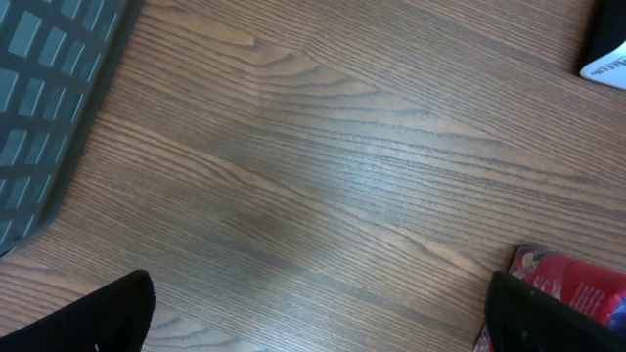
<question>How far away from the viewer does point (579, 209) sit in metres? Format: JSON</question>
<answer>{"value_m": 0.323}</answer>
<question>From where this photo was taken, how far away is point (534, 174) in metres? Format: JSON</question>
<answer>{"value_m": 0.321}</answer>
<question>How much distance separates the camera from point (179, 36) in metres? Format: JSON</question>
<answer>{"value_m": 0.308}</answer>
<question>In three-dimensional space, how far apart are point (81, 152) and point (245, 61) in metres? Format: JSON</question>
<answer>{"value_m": 0.183}</answer>
